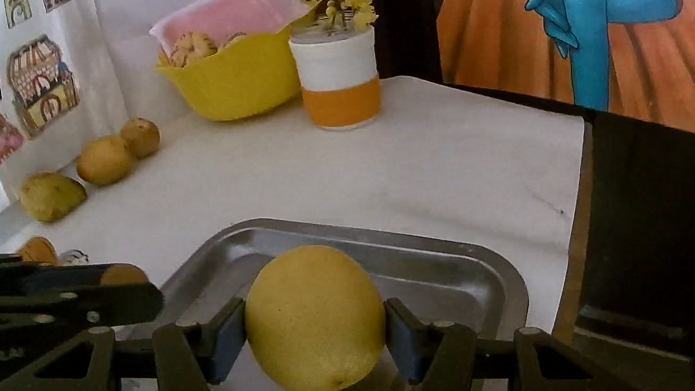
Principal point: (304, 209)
so where's the orange-and-white cup relative to the camera? x, y, z please, in cm, axes x right, y up, z backward. (2.2, 12.5, -34.9)
